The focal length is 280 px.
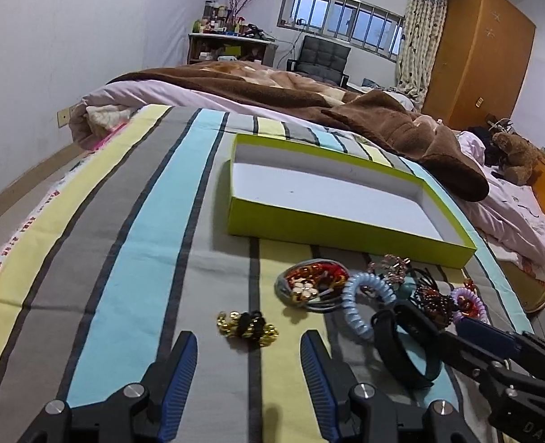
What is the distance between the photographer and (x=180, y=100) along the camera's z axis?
621mm

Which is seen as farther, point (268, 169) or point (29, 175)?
point (29, 175)

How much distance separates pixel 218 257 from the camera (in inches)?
7.76

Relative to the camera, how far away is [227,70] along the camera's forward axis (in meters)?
1.022

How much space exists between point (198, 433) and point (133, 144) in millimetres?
332

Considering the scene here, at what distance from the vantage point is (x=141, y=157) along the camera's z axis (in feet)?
0.968

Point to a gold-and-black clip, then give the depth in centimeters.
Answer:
(247, 325), 14.9 centimeters

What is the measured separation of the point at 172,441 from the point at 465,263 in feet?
1.092

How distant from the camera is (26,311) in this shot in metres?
0.117

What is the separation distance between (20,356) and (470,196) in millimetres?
897

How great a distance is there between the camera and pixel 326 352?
95mm

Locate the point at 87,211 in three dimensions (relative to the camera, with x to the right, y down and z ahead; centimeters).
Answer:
(-15.7, -1.4, 20.1)

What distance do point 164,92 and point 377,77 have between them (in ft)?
8.072

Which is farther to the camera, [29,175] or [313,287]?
[29,175]

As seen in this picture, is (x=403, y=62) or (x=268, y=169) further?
(x=403, y=62)

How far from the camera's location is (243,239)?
0.720 ft

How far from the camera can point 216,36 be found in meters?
2.072

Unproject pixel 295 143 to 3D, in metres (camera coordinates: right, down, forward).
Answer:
(0.030, -0.097, 0.334)
